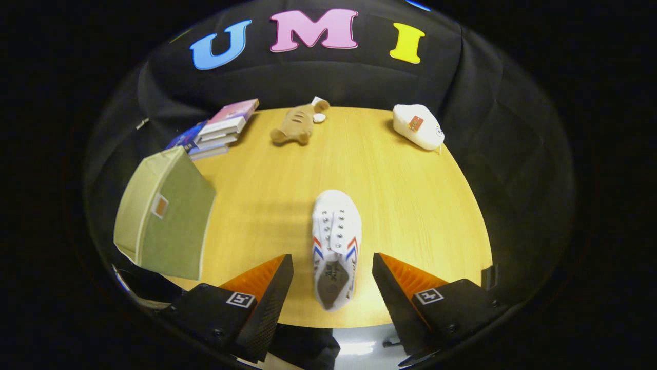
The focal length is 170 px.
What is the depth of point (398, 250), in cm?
26.5
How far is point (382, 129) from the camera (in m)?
0.497
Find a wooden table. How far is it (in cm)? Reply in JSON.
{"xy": [410, 205], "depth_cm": 32.2}
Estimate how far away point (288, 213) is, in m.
0.324
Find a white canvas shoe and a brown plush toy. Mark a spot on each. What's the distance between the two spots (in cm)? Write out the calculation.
White canvas shoe: at (336, 241), depth ≈ 22.9 cm
Brown plush toy: at (297, 124), depth ≈ 43.1 cm
Gap in the image plane ≈ 31.3 cm
Depth gap = 43.1 − 22.9 = 20.2 cm
Straight-line distance = √(gap in the image plane² + depth gap²) = √(31.3² + 20.2²) = 37.3 cm
